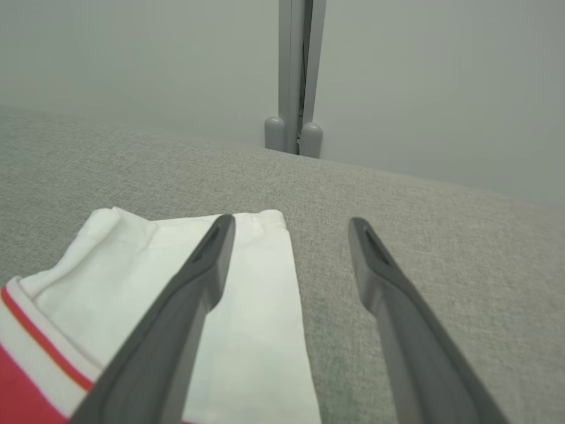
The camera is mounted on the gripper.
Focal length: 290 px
Depth reading at the post @ (293, 70), in inches?
18.0 inches
How far does the camera sit from the sleeve @ (154, 277), in inches?
5.8 inches
How far from the camera would you say pixel (271, 128) is, in inches?
20.8 inches
Okay, pixel (408, 311) versus pixel (386, 211): which one's closer to the camera?
Pixel (408, 311)
Looking at this photo, is pixel (164, 408) or pixel (130, 312) farther from where the picture was taken?
Pixel (130, 312)
So how far away from us is pixel (23, 134) in this picture, in inches?
10.0 inches
